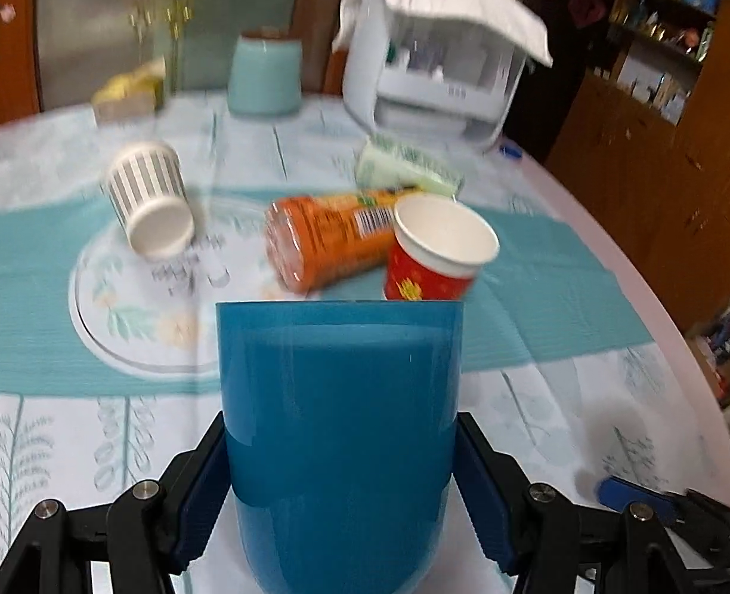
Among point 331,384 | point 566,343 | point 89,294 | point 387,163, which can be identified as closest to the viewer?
point 331,384

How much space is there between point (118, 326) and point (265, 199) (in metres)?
0.186

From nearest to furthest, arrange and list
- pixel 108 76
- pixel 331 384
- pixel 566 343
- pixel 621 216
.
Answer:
pixel 331 384 → pixel 566 343 → pixel 108 76 → pixel 621 216

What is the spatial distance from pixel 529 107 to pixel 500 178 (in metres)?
1.782

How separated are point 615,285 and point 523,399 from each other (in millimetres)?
288

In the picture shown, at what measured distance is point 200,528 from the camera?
0.067 m

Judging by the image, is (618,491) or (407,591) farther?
(618,491)

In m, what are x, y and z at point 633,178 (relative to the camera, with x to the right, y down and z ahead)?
(1.347, -0.615, 1.409)

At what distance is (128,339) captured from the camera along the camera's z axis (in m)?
0.198

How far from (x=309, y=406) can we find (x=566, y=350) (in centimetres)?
28.8

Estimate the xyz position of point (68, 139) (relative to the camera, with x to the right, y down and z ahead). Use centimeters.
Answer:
(-42.4, -24.3, 36.9)

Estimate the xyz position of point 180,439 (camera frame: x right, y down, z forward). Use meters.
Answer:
(-0.097, 0.075, 0.166)

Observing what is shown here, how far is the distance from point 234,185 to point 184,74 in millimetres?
430

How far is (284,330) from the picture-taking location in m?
0.077

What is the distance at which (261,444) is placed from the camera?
8.0 cm

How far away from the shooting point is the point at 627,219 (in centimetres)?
147.4

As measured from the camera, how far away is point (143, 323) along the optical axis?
209 mm

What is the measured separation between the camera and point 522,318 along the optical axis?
0.303 metres

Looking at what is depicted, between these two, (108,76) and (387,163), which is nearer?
(387,163)

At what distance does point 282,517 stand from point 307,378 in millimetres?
40

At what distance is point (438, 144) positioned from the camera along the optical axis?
561 millimetres

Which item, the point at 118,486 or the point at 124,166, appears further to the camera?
the point at 124,166

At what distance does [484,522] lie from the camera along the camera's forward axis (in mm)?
76
